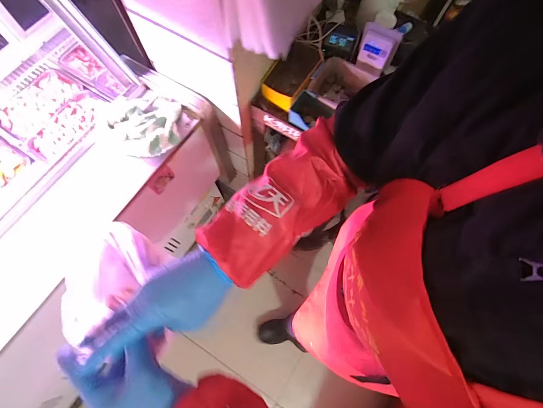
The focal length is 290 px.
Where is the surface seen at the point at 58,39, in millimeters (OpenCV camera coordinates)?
(-874, -673, 1198)

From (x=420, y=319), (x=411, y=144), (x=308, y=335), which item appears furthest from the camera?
(x=308, y=335)

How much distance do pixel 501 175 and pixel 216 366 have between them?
1.333 meters

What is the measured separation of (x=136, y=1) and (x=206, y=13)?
0.188 m

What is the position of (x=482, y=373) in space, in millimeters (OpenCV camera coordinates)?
(139, 111, 192)

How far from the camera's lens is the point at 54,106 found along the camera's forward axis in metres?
1.104

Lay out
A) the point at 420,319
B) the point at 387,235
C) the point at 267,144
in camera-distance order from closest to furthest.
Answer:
the point at 420,319 → the point at 387,235 → the point at 267,144

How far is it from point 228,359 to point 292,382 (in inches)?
12.00

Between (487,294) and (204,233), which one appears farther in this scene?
(204,233)

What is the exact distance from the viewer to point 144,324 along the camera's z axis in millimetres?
303

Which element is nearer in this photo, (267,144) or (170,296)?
(170,296)

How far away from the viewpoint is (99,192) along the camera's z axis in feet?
2.466

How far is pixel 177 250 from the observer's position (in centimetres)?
128.1

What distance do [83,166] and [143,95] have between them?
0.823 feet

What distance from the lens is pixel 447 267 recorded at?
0.671 ft

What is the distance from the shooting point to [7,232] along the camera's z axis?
0.719m

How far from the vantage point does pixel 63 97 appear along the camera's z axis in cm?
112.2

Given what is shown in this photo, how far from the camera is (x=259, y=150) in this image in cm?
101.7

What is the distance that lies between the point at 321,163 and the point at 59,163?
0.717m

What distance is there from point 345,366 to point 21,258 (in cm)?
79.4

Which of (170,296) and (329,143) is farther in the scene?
(329,143)

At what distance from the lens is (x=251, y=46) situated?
57.1 centimetres

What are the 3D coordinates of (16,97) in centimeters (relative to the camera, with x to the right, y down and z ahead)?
(-96.0, -40.1, 110.2)
